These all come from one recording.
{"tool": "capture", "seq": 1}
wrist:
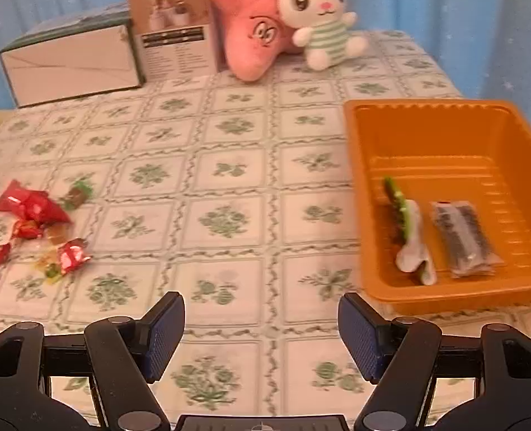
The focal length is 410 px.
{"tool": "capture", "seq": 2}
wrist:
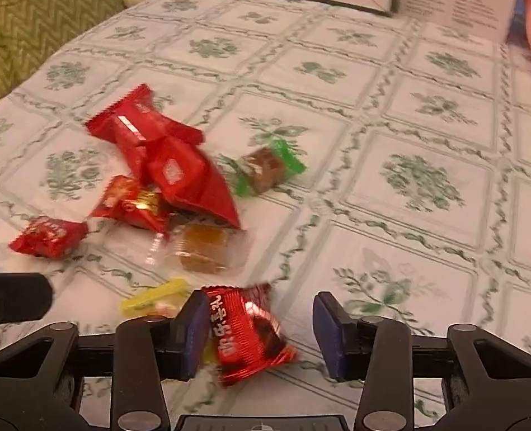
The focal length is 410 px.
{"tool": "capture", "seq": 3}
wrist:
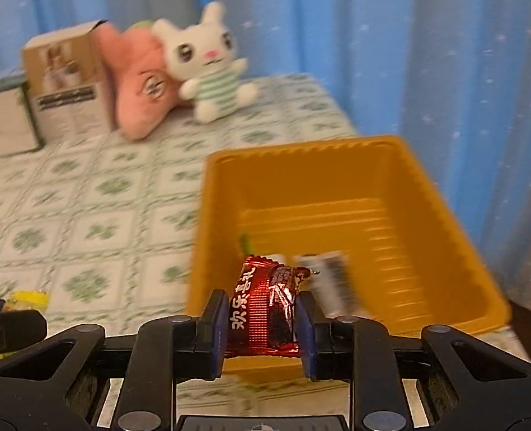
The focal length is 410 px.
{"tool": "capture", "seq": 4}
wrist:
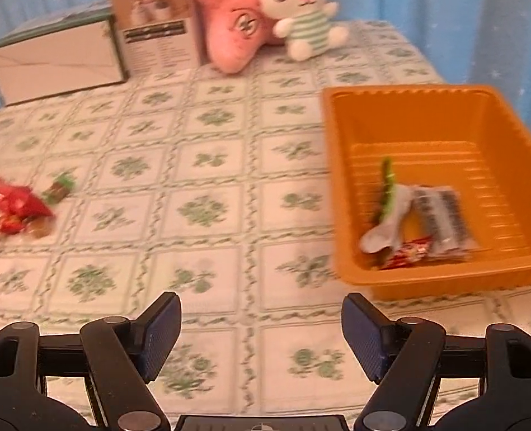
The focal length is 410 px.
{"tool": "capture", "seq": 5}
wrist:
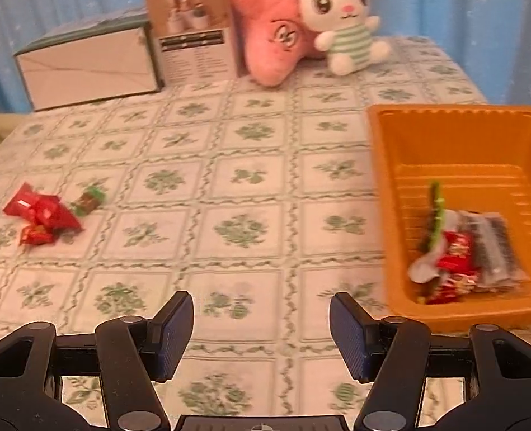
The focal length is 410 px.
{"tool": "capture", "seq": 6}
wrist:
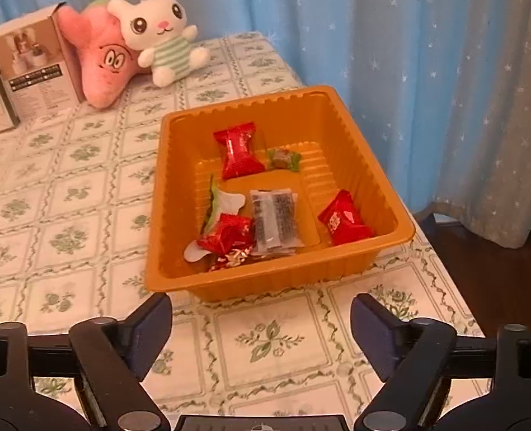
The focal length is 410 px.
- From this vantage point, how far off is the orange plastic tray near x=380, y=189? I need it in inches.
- 14.2in
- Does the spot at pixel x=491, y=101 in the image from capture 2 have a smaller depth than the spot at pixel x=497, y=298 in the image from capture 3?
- No
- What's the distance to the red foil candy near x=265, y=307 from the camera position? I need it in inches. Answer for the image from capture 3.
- 5.6in
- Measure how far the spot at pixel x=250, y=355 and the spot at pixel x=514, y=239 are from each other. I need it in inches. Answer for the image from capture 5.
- 10.6in
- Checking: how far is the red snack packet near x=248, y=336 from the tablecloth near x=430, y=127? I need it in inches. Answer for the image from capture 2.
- 8.0in
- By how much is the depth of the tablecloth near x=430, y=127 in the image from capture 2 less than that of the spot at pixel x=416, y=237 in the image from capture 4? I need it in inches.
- 3.7in
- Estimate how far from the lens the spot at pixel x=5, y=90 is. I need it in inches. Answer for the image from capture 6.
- 25.9in
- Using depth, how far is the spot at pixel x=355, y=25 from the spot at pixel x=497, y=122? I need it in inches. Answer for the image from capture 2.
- 7.5in
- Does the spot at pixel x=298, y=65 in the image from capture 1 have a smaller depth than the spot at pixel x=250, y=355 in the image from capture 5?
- No
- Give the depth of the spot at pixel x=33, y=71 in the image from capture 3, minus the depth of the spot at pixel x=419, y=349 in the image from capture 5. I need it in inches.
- 20.7in
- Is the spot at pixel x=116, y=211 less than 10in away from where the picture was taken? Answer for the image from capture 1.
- No
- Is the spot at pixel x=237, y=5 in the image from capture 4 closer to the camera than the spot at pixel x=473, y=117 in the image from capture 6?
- Yes
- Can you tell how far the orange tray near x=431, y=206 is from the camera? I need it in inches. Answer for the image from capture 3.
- 13.8in
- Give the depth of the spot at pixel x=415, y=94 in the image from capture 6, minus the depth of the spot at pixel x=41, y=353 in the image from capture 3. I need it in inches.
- 36.4in
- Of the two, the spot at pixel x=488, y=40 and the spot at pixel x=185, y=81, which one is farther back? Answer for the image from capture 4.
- The spot at pixel x=488, y=40
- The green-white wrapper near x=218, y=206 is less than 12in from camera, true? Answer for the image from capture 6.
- No
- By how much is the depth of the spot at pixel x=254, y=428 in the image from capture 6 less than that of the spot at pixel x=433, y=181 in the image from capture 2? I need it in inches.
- 7.2in
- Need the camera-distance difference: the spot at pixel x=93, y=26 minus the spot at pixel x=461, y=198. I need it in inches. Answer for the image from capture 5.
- 10.2in
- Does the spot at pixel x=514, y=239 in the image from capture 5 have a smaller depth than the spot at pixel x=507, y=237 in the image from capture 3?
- Yes
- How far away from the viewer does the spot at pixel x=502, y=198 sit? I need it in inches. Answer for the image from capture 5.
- 15.6in
